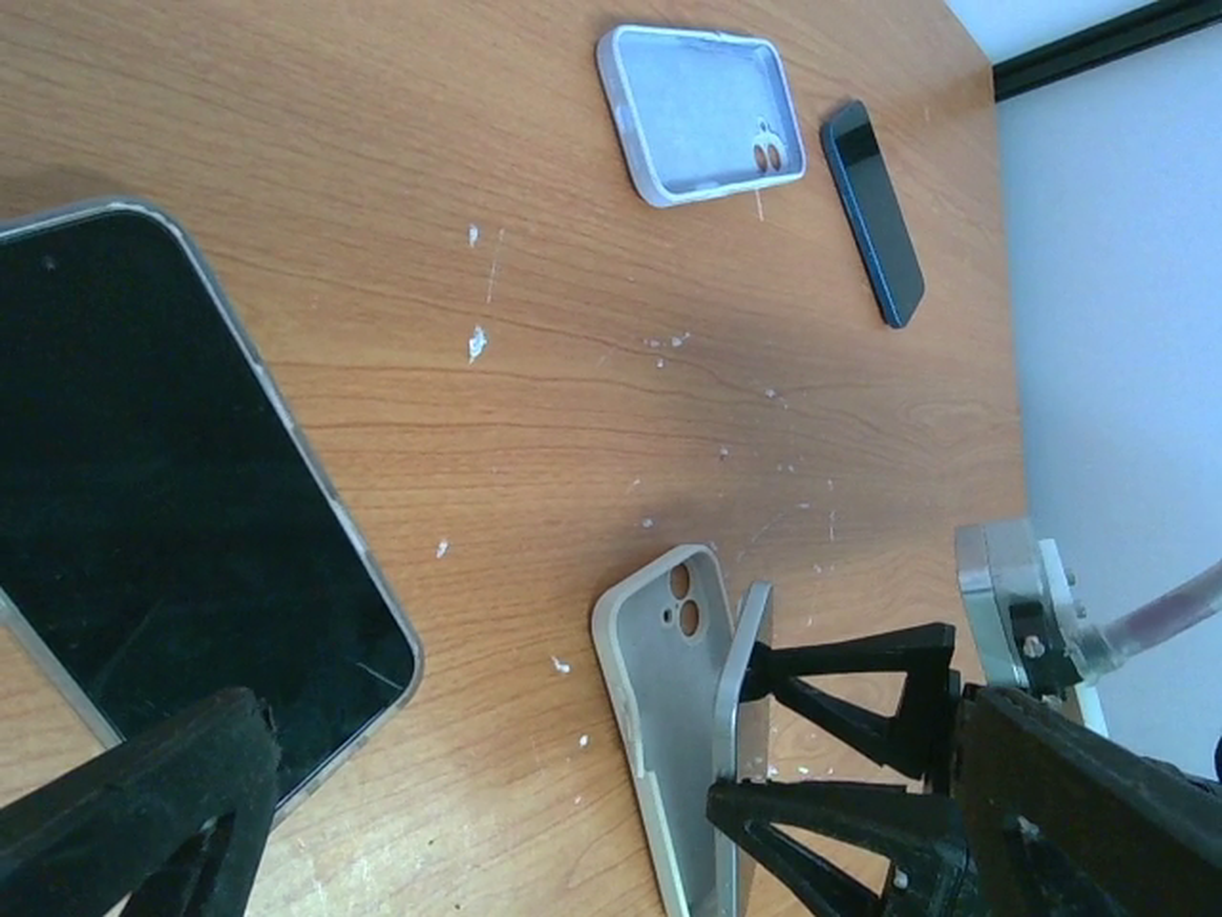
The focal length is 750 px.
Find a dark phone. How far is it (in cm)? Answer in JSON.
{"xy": [875, 211], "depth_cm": 50.0}
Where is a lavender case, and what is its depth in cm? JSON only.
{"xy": [697, 138], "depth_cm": 35.9}
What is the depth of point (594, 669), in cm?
29.0
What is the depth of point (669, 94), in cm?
34.5
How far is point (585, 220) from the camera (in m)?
0.303
